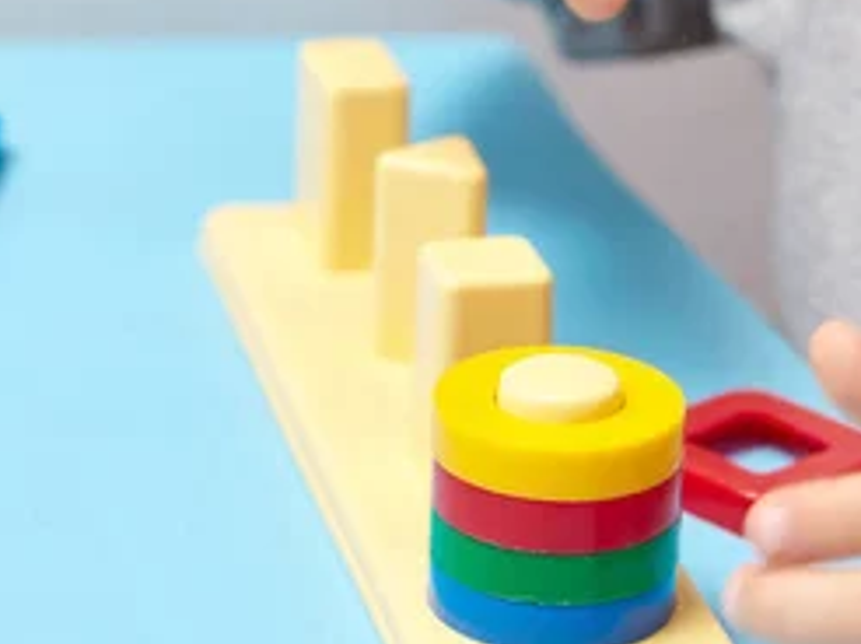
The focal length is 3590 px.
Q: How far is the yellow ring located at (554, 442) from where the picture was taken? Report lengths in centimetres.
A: approx. 67.5 centimetres
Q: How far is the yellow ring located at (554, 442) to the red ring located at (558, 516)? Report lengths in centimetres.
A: approx. 1.4 centimetres
